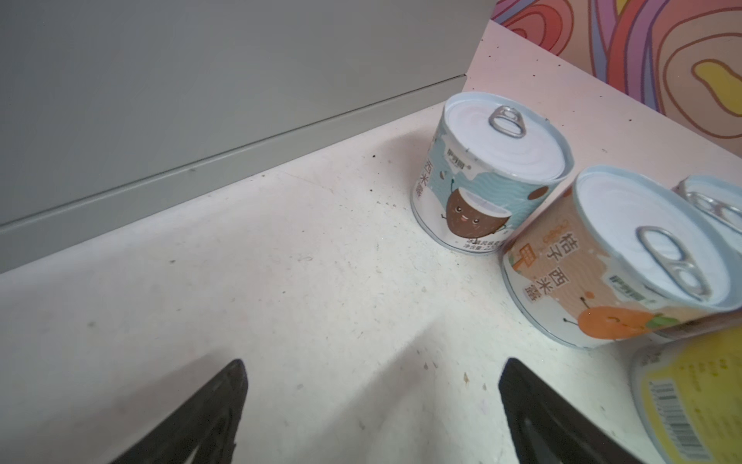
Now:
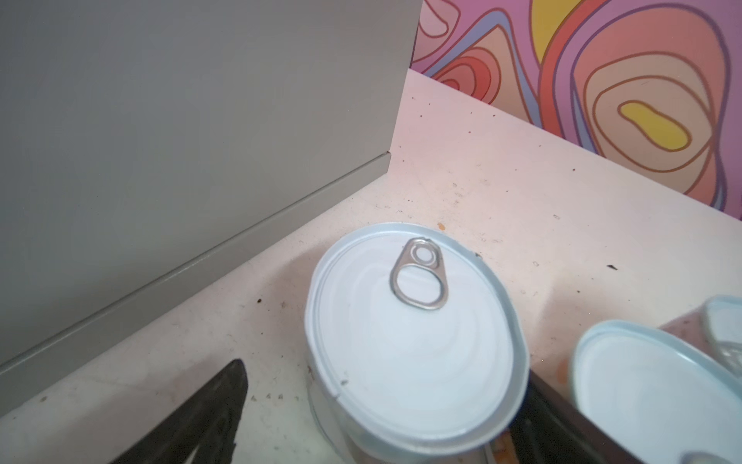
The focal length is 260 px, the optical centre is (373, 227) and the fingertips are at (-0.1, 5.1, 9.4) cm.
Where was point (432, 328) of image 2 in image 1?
[515, 144]
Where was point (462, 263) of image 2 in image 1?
[534, 124]
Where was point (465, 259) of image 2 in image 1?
[536, 123]
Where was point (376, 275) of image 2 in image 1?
[480, 117]
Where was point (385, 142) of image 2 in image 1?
[463, 65]
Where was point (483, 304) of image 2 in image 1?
[547, 143]
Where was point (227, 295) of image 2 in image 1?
[352, 149]
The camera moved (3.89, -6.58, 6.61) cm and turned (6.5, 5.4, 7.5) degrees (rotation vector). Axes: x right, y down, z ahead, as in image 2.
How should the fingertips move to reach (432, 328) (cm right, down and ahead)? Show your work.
Match in image 1: (515, 144)
Lens distortion: small, but non-square pixels can throw off triangulation
Depth by eye ≈ 8.7 cm
Right of the camera ≈ 2.0 cm
Down from the camera ≈ 3.2 cm
From the fingertips = (right, down, depth) - fingertips = (2.0, 3.2, 8.7) - (-0.1, 5.1, 9.4) = (2.1, -1.9, -0.7) cm
Would the fingertips close on that exact spot? no
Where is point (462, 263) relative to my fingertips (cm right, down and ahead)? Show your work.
Match in image 1: (534, 124)
Lens distortion: small, but non-square pixels can throw off triangulation
Depth by eye ≈ 10.7 cm
Right of the camera = (x - centre x) × depth / focal length = (462 - 373) × 10.7 / 260 = 3.7 cm
Down from the camera = (y - centre y) × depth / focal length = (263 - 227) × 10.7 / 260 = 1.5 cm
From the fingertips = (right, down, depth) - fingertips = (3.7, 1.5, 10.7) - (-0.1, 5.1, 9.4) = (3.8, -3.6, 1.3) cm
Would the fingertips close on that exact spot? no
